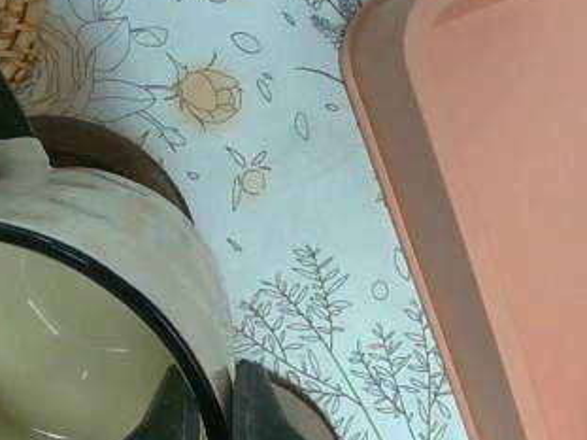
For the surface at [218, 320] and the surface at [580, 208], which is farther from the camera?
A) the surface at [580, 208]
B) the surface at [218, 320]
A) the surface at [580, 208]
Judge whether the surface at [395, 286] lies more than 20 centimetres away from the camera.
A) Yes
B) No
A) Yes
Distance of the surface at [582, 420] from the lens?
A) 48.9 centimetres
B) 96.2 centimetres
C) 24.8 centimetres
C) 24.8 centimetres
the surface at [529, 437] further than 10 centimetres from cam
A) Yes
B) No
A) Yes
